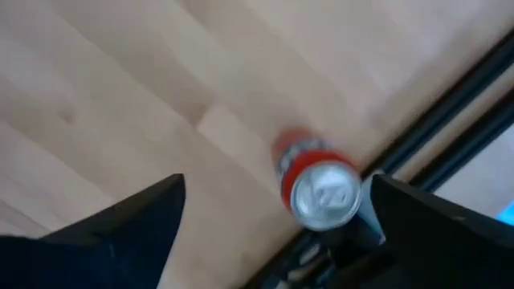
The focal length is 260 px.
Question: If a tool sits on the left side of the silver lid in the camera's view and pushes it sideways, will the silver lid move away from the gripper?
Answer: yes

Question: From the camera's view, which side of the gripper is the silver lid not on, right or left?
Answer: left

